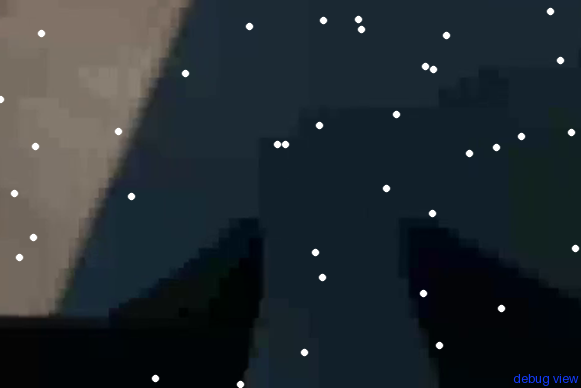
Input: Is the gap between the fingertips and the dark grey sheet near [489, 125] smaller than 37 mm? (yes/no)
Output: no
